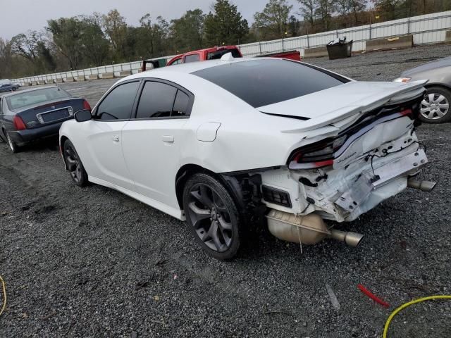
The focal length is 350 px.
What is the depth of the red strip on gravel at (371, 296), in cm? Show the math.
Opposite edges: (357, 285), (388, 306)
Real span ≈ 25.2 cm
Span in pixels = √((388 - 357)² + (306 - 285)²) = 37 px
Depth = focal length · real span / span in pixels = 350 · 25.2 / 37 = 238.4 cm
